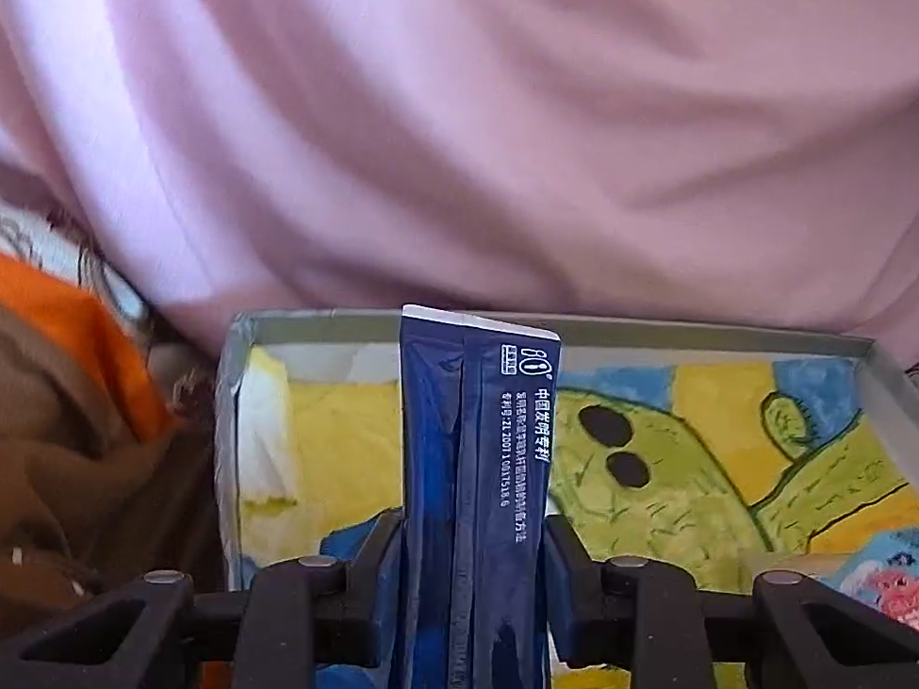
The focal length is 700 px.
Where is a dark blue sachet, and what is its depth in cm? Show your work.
Pixel: (476, 469)
Edges: (404, 516), (544, 520)
Size in pixels = sqrt((544 - 404)^2 + (520 - 516)^2) = 140 px
Real size: about 2.6 cm
Depth = focal length * real size / size in pixels = 700 * 2.6 / 140 = 13.0 cm
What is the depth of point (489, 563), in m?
0.126
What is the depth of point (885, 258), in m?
0.365
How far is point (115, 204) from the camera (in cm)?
22.0
